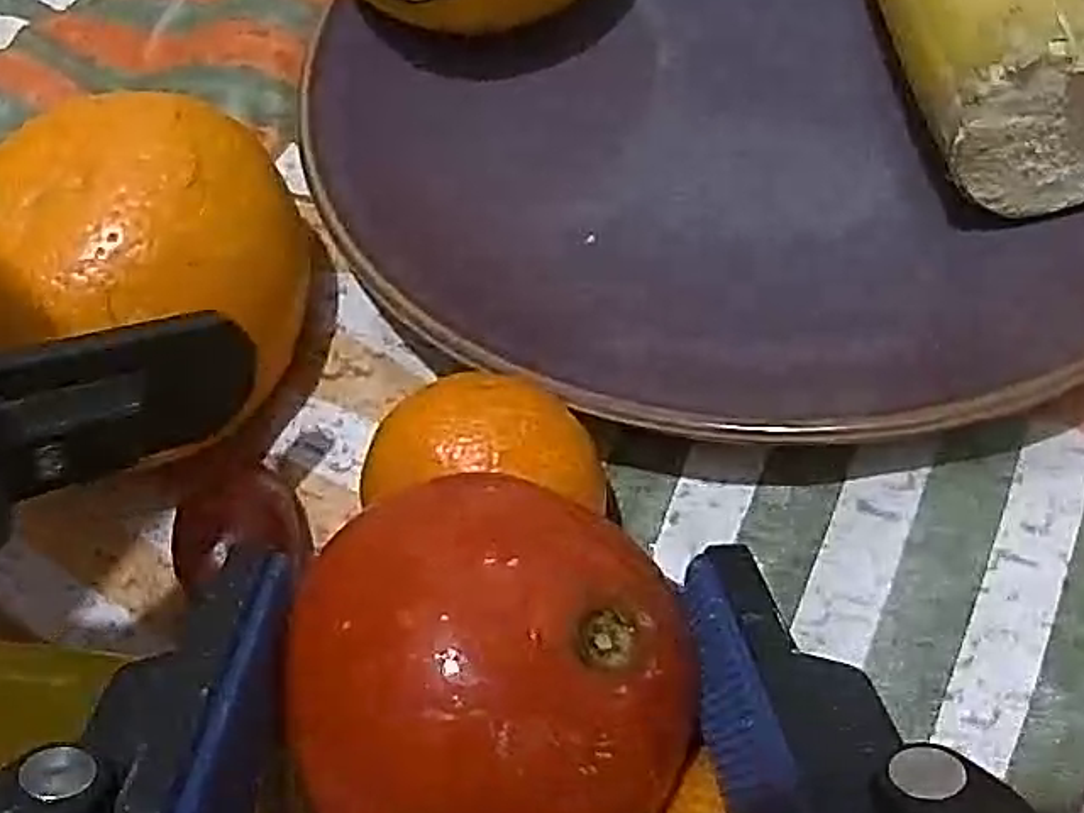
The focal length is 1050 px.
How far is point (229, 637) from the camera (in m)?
0.096
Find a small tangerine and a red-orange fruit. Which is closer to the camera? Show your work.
Small tangerine: at (488, 437), depth ≈ 13.5 cm
Red-orange fruit: at (488, 708), depth ≈ 9.3 cm
Comparison: 9.3 < 13.5
Answer: red-orange fruit
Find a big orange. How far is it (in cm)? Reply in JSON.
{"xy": [124, 234], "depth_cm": 15.1}
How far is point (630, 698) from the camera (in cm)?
9.7
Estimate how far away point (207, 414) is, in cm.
14.3
